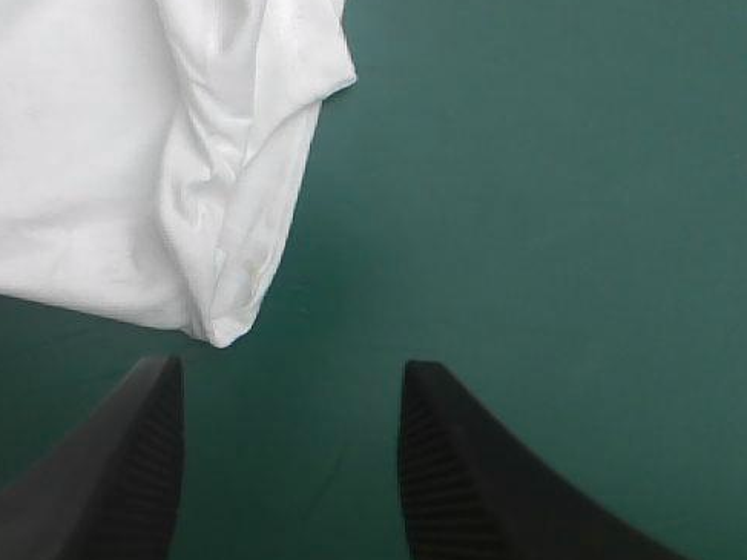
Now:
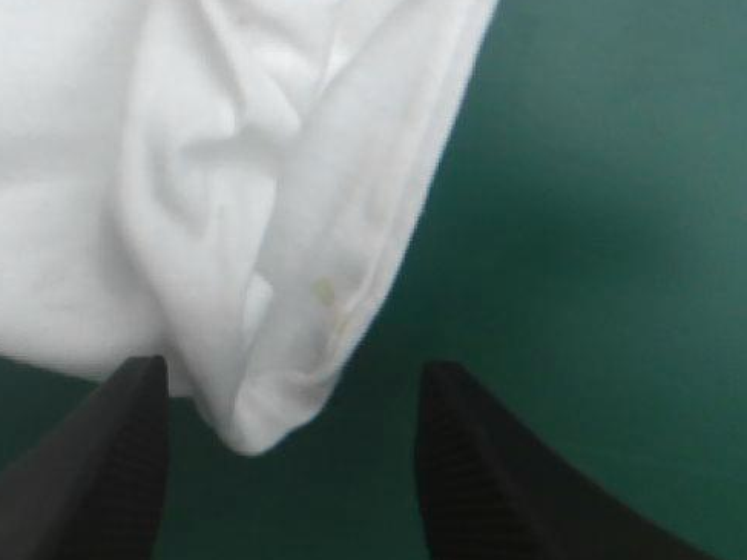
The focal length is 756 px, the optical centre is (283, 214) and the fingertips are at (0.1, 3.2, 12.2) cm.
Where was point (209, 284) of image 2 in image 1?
[199, 249]
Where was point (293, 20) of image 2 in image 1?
[232, 133]
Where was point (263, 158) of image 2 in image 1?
[220, 195]
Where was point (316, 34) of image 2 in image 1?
[241, 140]
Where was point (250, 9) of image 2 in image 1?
[215, 129]
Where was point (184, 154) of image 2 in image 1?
[188, 188]
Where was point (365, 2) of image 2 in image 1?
[260, 128]
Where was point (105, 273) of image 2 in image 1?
[140, 264]
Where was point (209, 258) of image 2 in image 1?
[198, 236]
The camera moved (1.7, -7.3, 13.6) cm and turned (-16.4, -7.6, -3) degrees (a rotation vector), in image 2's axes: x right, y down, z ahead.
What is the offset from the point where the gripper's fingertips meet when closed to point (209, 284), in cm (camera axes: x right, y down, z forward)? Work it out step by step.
Match in image 1: (199, 249)
Lens distortion: small
Corrected for the turn = (199, 249) rotated by (16.4, 7.6, 3) degrees = (303, 27)
Shift in y = 27 - 284 = -257 px
Pixels from centre = 27 - 214 = -187 px
Depth = (focal length * move down - pixels from centre * move ahead) / shift = (756 * (-7.3) - (-187) * 13.6) / (-257) = (-5518.8 - (-2543.2)) / (-257) = -2975.6 / (-257) = 11.6 cm
Right of the camera = (x - centre x) * depth / focal length = (209 - 283) * 11.6 / 756 = -1.1 cm
Down from the camera = (y - centre y) * depth / focal length = (284 - 214) * 11.6 / 756 = 1.1 cm
From the fingertips = (right, down, depth) - fingertips = (-1.1, 1.1, 11.6) - (0.1, 3.2, 12.2) = (-1.2, -2.1, -0.6) cm
Would the fingertips close on that exact spot? no
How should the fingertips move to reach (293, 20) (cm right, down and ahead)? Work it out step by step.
Match in image 1: (232, 133)
Lens distortion: small
Corrected for the turn = (232, 133) rotated by (16.4, 7.6, 3) degrees = (344, -100)
Shift in y = -100 - 20 = -120 px
Pixels from centre = -100 - 214 = -314 px
Depth = (focal length * move down - pixels from centre * move ahead) / shift = (756 * (-7.3) - (-314) * 13.6) / (-120) = (-5518.8 - (-4270.4)) / (-120) = -1248.4 / (-120) = 10.4 cm
Right of the camera = (x - centre x) * depth / focal length = (293 - 283) * 10.4 / 756 = 0.1 cm
Down from the camera = (y - centre y) * depth / focal length = (20 - 214) * 10.4 / 756 = -2.7 cm
From the fingertips = (right, down, depth) - fingertips = (0.1, -2.7, 10.4) - (0.1, 3.2, 12.2) = (0.0, -5.9, -1.8) cm
Would the fingertips close on that exact spot? no
